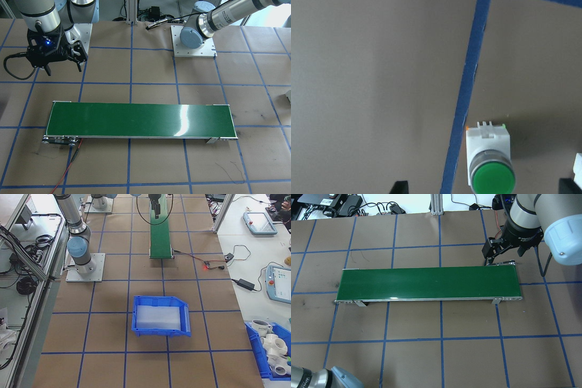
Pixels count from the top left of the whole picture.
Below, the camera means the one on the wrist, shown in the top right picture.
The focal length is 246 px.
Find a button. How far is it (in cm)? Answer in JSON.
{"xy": [489, 160], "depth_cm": 14.2}
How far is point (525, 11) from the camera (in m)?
0.18
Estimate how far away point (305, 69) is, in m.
0.19
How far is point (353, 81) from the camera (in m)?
0.19
